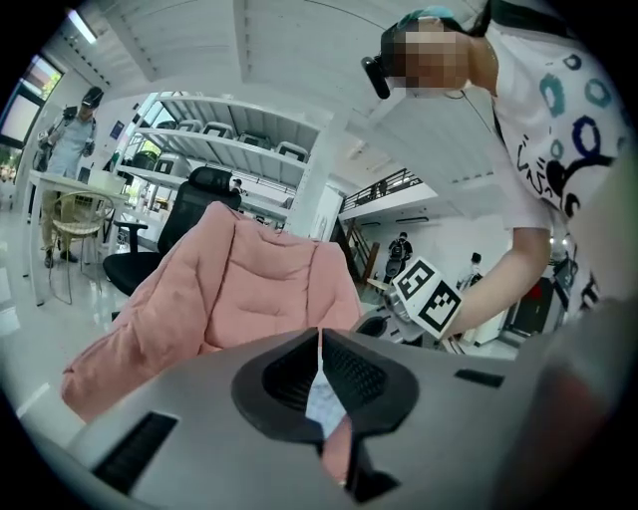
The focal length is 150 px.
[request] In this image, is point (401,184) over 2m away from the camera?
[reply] yes
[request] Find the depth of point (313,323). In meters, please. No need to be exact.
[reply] 0.5
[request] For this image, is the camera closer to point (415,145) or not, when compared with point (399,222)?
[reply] yes
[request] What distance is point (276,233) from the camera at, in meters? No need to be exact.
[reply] 0.6
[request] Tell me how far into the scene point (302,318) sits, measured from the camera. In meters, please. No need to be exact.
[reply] 0.6
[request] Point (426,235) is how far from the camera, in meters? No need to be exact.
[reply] 3.8
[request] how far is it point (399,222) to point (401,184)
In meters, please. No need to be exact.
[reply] 1.3
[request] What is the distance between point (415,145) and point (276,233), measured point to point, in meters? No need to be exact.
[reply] 2.7
